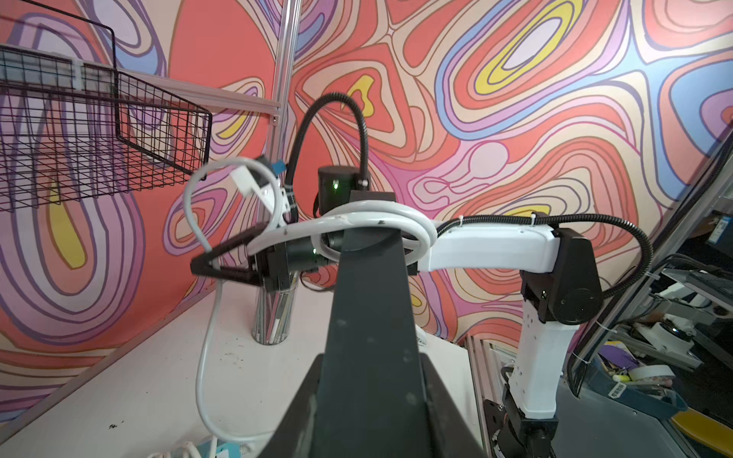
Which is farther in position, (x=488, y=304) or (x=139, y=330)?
(x=488, y=304)

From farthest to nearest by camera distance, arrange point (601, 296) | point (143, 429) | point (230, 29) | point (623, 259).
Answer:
1. point (623, 259)
2. point (230, 29)
3. point (143, 429)
4. point (601, 296)

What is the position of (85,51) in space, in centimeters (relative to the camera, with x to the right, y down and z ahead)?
(-38.0, -21.9, 34.3)

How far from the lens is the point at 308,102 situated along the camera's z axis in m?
0.72

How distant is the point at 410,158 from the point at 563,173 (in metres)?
0.37

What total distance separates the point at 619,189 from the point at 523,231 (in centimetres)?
46.7

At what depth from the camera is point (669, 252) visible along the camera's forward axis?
59.8 centimetres

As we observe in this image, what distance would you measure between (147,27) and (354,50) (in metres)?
0.42

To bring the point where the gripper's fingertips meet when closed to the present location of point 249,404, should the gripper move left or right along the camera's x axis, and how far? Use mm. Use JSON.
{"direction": "left", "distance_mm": 212}

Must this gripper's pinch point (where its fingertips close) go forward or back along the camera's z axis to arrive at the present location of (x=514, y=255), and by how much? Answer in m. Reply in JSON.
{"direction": "forward", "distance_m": 0.258}

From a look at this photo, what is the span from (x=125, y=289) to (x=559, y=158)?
0.97 meters

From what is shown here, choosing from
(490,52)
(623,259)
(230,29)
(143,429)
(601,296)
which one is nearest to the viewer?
(601,296)

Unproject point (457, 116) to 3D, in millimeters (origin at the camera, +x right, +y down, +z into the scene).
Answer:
(222, -251, 633)

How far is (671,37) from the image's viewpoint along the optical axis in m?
0.51

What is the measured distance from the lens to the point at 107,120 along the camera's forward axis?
1.226 ft

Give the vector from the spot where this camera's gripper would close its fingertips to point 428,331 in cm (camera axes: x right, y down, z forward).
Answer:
(19.5, 27.1, 73.3)

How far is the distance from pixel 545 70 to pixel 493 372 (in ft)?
2.31

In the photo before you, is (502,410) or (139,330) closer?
(139,330)

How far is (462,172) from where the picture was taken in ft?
2.18

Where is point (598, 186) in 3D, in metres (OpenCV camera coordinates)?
(0.549, -0.087, 0.609)

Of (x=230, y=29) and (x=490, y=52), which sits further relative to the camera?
(x=490, y=52)

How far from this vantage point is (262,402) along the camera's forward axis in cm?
46.5

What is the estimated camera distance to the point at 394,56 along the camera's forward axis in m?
0.63

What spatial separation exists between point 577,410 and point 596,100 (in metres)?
0.71

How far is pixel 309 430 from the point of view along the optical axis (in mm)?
64

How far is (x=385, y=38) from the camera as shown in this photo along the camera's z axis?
62.6cm

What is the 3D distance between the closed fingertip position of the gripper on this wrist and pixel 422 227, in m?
0.09
